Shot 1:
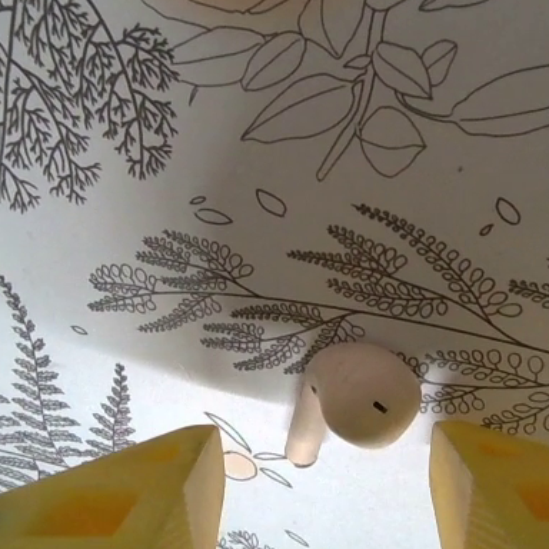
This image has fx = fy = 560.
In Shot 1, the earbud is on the right.
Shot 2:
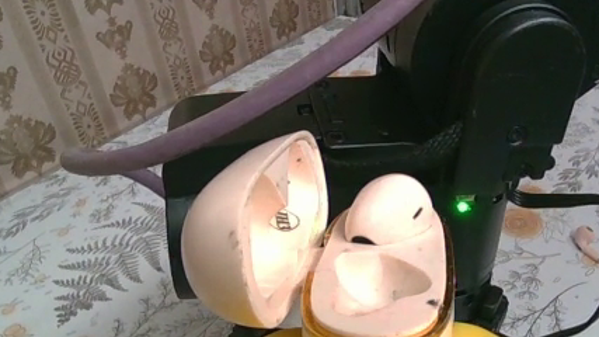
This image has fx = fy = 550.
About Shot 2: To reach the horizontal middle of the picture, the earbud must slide left.
